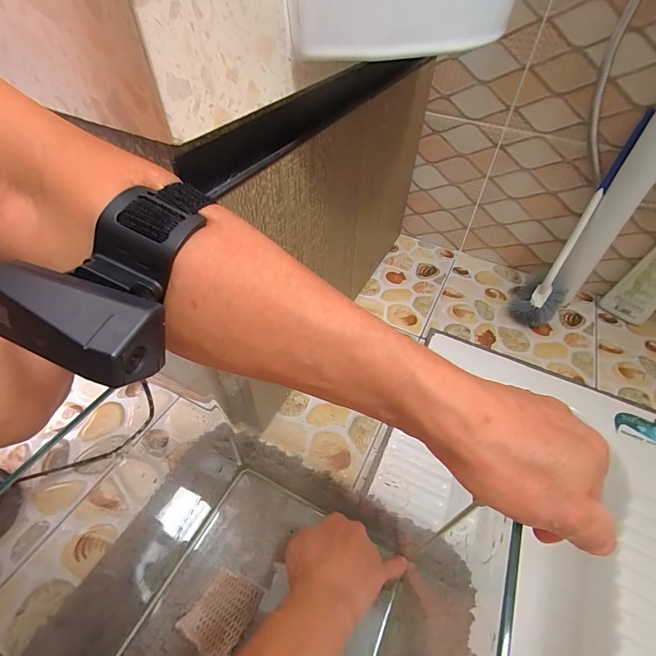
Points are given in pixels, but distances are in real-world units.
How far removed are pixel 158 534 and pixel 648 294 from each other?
0.873 metres

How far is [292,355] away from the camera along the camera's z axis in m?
0.173

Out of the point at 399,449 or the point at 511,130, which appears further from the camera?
the point at 511,130

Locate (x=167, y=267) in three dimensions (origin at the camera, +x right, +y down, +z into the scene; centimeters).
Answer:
(-7.2, -2.7, 15.8)

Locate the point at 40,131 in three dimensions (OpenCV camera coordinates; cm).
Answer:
(-12.8, -8.8, 15.7)

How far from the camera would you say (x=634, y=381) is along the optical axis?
590mm

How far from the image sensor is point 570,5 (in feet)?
1.565

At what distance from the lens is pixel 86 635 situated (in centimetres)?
36.2

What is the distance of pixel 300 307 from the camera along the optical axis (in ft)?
0.547

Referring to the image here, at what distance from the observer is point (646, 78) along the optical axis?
0.489 metres

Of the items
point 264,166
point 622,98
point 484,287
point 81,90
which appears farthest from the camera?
point 484,287

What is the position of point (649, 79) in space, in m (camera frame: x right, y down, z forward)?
(0.473, -0.365, 0.489)

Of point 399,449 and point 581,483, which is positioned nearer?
point 581,483

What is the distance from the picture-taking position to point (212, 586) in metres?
0.382

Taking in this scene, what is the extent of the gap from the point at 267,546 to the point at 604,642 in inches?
15.48

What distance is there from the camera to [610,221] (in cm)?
58.4

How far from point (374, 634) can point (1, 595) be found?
15.85 inches

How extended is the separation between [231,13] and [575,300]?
0.795 metres

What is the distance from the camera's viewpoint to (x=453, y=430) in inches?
6.42

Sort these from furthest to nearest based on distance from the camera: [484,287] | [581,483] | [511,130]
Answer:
[484,287]
[511,130]
[581,483]

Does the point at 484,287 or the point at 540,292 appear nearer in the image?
the point at 540,292

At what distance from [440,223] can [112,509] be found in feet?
2.615

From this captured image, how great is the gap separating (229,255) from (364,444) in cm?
41.2
